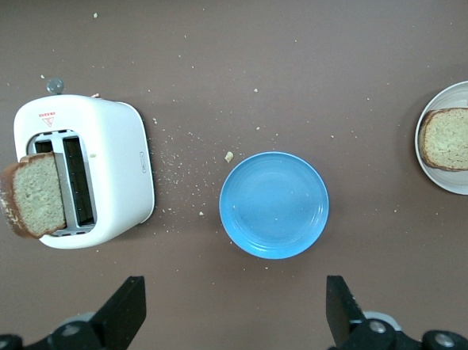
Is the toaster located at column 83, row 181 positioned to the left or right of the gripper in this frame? left
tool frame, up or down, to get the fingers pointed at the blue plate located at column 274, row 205 down
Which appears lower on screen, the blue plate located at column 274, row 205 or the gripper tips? The gripper tips.
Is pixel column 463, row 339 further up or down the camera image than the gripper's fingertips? Down.
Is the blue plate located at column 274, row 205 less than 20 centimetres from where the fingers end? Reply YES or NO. NO.
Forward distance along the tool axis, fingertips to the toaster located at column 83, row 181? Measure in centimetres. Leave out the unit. 27.9
